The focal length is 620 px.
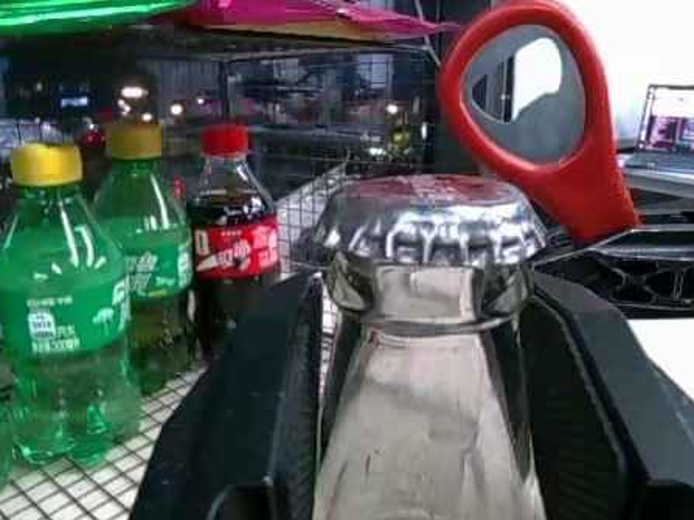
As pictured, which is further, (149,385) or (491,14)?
(149,385)

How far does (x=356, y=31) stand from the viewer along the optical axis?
298 millimetres

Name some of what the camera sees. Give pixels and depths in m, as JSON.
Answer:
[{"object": "cap", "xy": [432, 219], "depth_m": 0.087}]

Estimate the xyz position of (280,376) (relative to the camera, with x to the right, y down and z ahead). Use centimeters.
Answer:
(-0.9, 1.6, 8.5)

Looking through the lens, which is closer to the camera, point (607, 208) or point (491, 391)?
point (491, 391)

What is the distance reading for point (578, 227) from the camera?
5.76 inches

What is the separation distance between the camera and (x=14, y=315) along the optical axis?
0.29 metres

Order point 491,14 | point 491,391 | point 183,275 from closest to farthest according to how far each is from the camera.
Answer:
point 491,391 → point 491,14 → point 183,275

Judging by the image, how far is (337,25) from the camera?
0.903 ft

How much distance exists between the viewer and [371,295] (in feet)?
0.30

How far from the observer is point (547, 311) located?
9.3 cm

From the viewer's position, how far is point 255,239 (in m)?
0.41

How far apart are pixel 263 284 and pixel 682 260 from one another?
1.047 ft

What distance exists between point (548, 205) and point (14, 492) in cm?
30.0

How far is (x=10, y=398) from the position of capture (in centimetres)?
33.2

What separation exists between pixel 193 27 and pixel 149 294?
190 millimetres

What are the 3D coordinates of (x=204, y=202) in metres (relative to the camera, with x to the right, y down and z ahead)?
(-0.093, -0.038, 0.407)

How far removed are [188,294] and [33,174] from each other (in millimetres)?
141
